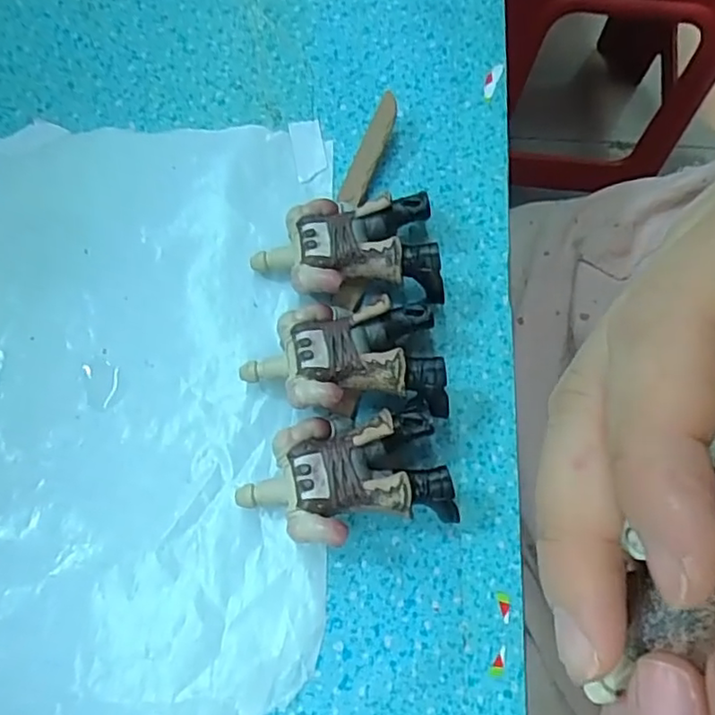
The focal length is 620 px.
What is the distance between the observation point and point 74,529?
0.593 ft

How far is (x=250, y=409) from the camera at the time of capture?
0.637 ft

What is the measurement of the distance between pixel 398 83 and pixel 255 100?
0.054m

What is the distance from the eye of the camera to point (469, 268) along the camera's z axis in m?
0.214

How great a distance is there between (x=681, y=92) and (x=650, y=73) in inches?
13.92

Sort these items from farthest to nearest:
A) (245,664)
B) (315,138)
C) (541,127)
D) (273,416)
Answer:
(541,127) → (315,138) → (273,416) → (245,664)

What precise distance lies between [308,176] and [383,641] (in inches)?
6.09

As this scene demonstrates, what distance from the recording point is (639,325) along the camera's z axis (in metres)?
0.097

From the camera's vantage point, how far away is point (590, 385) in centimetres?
11.2

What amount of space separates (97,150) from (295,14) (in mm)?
92

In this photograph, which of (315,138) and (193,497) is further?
(315,138)

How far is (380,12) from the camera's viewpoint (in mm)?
239

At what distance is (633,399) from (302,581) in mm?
120

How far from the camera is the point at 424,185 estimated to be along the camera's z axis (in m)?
0.223

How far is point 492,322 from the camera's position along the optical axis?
209mm

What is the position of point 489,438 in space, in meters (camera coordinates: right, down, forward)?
(0.042, 0.026, 0.197)

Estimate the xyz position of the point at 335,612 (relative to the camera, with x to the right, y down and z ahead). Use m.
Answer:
(-0.006, 0.074, 0.179)

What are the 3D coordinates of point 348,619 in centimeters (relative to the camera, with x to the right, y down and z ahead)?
(-0.2, 7.6, 17.9)

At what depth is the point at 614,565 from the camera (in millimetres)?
106

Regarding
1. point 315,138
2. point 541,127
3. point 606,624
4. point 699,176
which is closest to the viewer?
point 606,624

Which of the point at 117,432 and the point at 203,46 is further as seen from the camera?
the point at 203,46

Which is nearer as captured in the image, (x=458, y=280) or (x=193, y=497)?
(x=193, y=497)

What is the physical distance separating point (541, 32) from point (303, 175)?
2.114 feet
